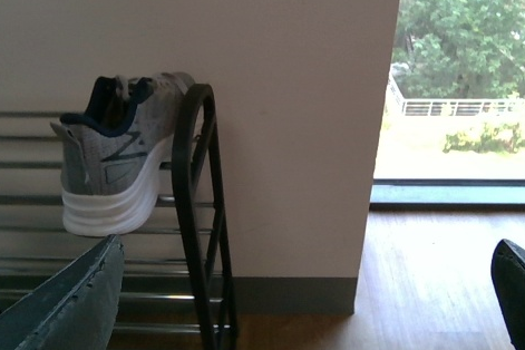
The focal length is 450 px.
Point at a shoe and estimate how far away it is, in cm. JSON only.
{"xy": [117, 143], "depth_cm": 39.9}
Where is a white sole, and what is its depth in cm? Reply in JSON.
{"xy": [99, 215], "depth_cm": 41.1}
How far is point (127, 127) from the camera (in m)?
0.406
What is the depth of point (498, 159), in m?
1.246
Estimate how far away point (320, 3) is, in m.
0.567
